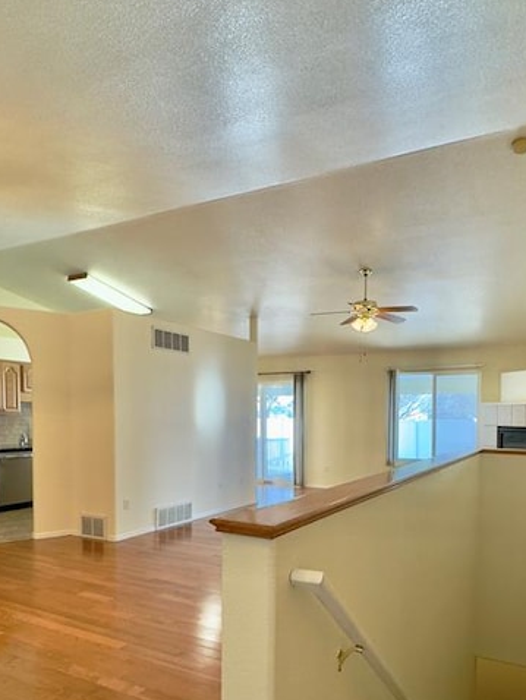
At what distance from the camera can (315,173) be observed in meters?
3.89

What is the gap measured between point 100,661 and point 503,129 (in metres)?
4.00

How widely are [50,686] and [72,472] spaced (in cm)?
378

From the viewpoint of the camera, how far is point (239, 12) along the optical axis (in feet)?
7.51

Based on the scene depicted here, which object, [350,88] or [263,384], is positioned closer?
[350,88]

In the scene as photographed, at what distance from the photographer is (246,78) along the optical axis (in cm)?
273

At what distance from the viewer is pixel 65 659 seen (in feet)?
9.27

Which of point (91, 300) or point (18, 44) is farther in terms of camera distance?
point (91, 300)

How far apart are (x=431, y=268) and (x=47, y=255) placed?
4897 mm

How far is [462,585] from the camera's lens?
3443 millimetres

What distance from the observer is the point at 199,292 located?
7694 millimetres

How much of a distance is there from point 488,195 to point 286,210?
1815mm

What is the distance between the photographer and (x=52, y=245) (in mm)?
6889

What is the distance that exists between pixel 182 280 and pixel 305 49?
16.6 feet

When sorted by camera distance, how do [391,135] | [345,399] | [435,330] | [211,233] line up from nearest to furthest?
[391,135], [211,233], [435,330], [345,399]

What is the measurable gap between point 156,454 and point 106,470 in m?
0.73

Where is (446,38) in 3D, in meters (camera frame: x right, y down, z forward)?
(0.79, -1.28, 2.41)

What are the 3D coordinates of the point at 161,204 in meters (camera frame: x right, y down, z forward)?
(-0.80, -1.12, 4.56)

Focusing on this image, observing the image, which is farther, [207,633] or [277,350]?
[277,350]

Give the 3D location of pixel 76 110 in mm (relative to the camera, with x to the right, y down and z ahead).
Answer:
(-970, -1220, 3095)

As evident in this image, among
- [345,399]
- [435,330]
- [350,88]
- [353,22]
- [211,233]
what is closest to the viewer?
[353,22]

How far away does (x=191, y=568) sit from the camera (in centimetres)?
460

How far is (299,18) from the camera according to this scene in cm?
232
